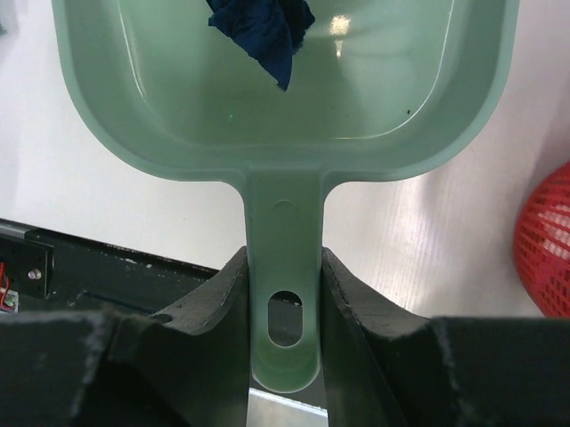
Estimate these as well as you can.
point (355,312) distance from lens	7.8 centimeters.
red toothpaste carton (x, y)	Not found.
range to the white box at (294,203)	Not in frame.
viewer distance to the dustpan at (295,103)	14.2 centimeters.
